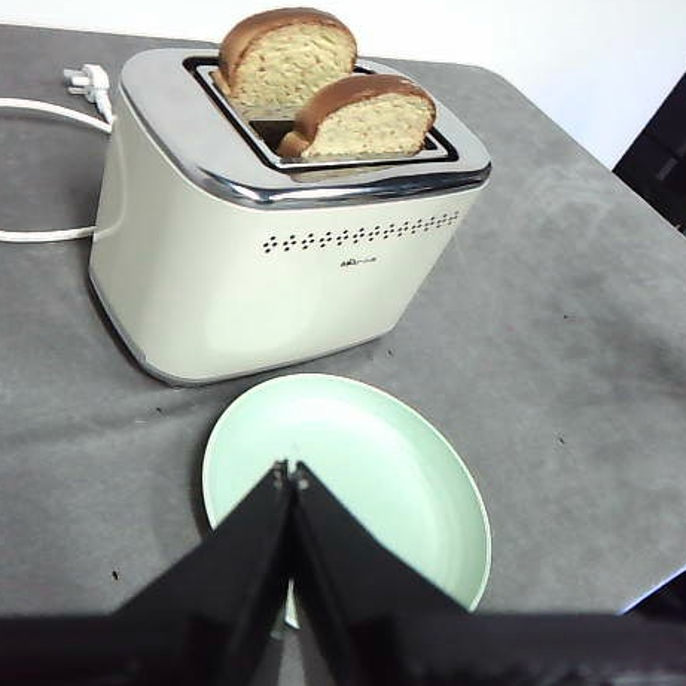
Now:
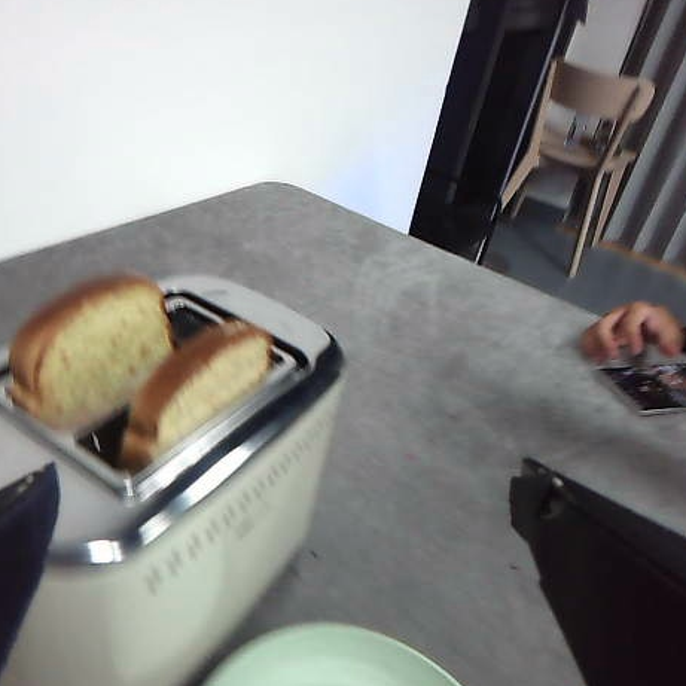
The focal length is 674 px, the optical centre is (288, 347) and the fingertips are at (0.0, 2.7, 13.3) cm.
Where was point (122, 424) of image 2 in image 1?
[288, 130]
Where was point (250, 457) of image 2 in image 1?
[381, 196]
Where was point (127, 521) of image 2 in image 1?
[266, 185]
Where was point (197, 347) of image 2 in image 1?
[373, 79]
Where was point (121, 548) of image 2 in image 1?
[255, 198]
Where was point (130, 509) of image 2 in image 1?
[272, 178]
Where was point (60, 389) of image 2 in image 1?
[249, 87]
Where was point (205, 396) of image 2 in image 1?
[362, 131]
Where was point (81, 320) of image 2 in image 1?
[286, 36]
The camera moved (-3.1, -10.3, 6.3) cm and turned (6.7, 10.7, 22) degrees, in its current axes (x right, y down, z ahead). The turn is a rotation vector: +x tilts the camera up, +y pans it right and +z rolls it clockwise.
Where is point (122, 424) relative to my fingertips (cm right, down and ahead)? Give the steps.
Match in image 1: (288, 130)
Lens distortion: small
Without the rotation = (288, 130) rotated by (-6.7, -10.7, -22) degrees = (98, 247)
Disparity in y = 247 - 424 = -177 px
Pixels from centre = 247 - 347 = -100 px
Depth = (focal length * move down - pixels from centre * move ahead) / disparity = (674 * (-10.3) - (-100) * 6.3) / (-177) = (-6942.2 - (-630)) / (-177) = -6312.2 / (-177) = 35.7 cm
Right of the camera = (x - centre x) * depth / focal length = (122 - 288) * 35.7 / 674 = -8.8 cm
Down from the camera = (y - centre y) * depth / focal length = (424 - 347) * 35.7 / 674 = 4.1 cm
Offset = (right, down, depth) - fingertips = (-8.8, 4.1, 35.7) - (0.0, 2.7, 13.3) = (-8.8, 1.4, 22.4) cm
Between the fingers? no
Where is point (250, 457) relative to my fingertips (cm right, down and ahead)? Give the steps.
Match in image 1: (381, 196)
Lens distortion: small
Without the rotation = (381, 196) rotated by (-6.7, -10.7, -22) degrees = (210, 276)
Disparity in y = 276 - 457 = -181 px
Pixels from centre = 276 - 347 = -71 px
Depth = (focal length * move down - pixels from centre * move ahead) / disparity = (674 * (-10.3) - (-71) * 6.3) / (-181) = (-6942.2 - (-447.3)) / (-181) = -6494.9 / (-181) = 35.9 cm
Right of the camera = (x - centre x) * depth / focal length = (250 - 288) * 35.9 / 674 = -2.0 cm
Down from the camera = (y - centre y) * depth / focal length = (457 - 347) * 35.9 / 674 = 5.9 cm
Offset = (right, down, depth) - fingertips = (-2.0, 5.9, 35.9) - (0.0, 2.7, 13.3) = (-2.0, 3.2, 22.6) cm
Between the fingers? no
